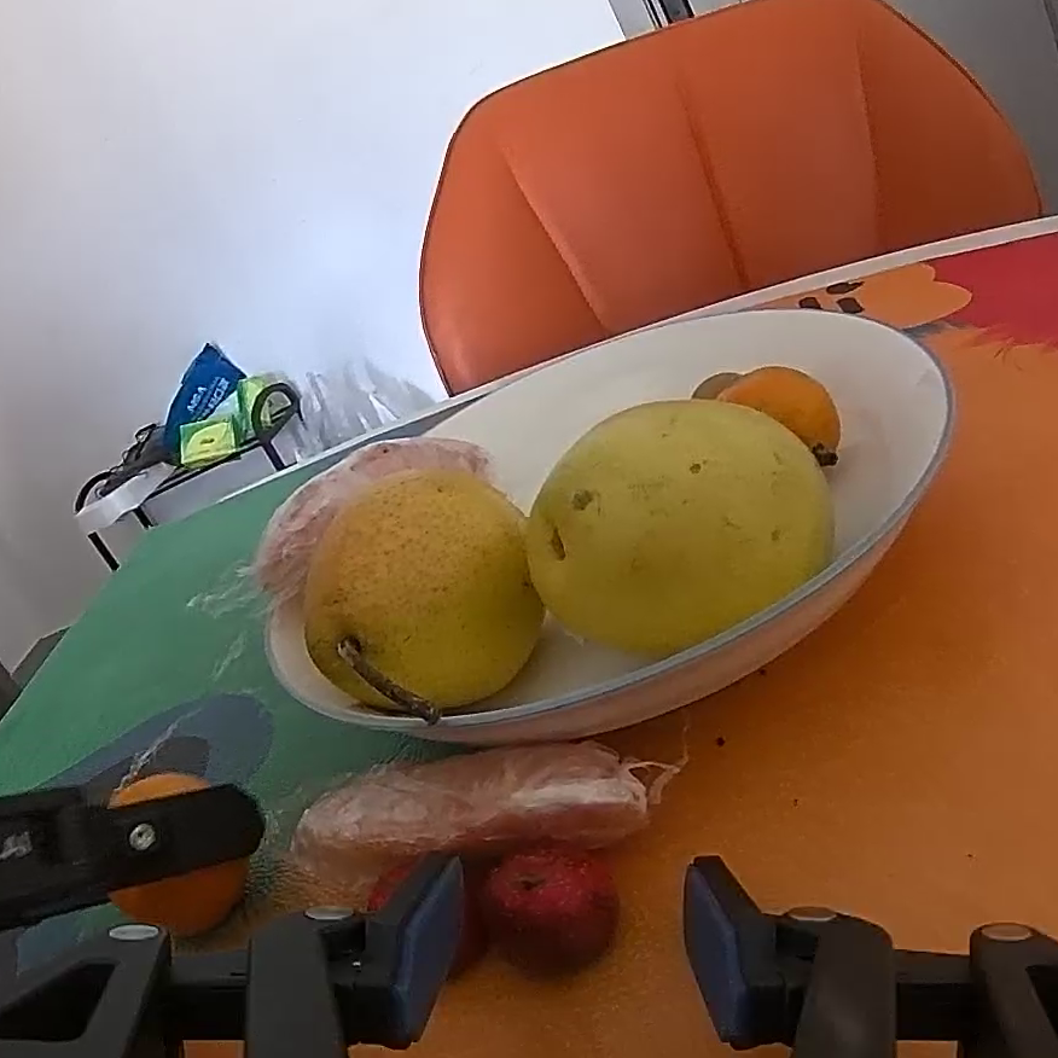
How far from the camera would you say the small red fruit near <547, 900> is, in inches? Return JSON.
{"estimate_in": 6.4}
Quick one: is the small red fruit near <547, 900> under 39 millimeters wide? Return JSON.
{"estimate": true}
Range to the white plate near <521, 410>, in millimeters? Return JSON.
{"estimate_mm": 325}
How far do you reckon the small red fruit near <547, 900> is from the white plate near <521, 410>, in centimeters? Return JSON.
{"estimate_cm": 21.3}
